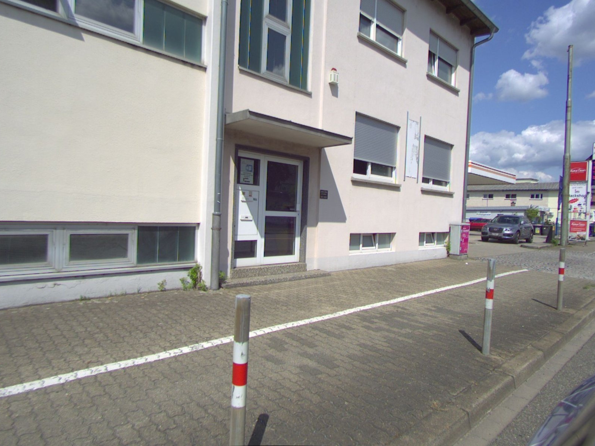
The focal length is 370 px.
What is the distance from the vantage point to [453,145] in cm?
1218

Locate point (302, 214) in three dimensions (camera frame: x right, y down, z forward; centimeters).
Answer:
(10, -18, 769)

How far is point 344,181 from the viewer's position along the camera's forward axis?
8.38 metres

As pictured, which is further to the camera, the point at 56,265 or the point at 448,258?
the point at 448,258

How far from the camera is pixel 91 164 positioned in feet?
15.6

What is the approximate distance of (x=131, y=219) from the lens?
515 centimetres

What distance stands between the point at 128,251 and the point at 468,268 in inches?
334

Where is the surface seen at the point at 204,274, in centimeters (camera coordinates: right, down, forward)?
(-149, 79, 585)

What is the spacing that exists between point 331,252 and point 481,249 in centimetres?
1125

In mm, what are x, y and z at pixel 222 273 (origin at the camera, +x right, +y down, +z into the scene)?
(-1221, 794, 5950)

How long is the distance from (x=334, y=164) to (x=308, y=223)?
4.69 feet

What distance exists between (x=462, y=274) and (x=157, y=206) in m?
7.07

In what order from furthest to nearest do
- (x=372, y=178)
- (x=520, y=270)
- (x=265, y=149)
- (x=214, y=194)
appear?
(x=520, y=270)
(x=372, y=178)
(x=265, y=149)
(x=214, y=194)

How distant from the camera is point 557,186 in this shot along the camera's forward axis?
231ft

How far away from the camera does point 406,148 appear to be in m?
10.1

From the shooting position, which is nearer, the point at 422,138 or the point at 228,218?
the point at 228,218

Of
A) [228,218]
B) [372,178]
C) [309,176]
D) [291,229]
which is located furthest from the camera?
[372,178]

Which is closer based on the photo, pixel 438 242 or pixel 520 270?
pixel 520 270

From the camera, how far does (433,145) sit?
1128 cm

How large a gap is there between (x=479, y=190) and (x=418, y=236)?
253 ft

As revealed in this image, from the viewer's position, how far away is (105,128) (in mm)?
4846

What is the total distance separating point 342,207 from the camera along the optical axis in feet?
27.5

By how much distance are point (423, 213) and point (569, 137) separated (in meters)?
16.2
